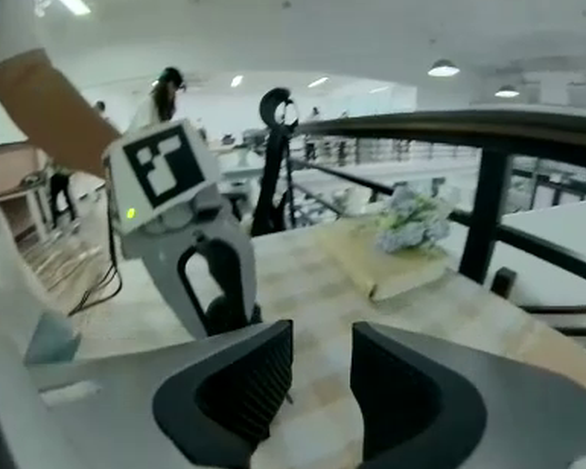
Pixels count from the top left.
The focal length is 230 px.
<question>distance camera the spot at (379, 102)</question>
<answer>Maybe 510.6 cm.</answer>
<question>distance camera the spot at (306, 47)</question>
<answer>Maybe 341.1 cm.</answer>
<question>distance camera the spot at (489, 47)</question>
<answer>Maybe 257.9 cm.</answer>
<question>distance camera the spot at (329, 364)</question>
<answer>Maybe 23.3 cm.</answer>
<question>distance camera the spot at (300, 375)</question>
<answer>Maybe 22.6 cm.</answer>
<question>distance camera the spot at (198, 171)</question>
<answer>Maybe 17.5 cm.</answer>
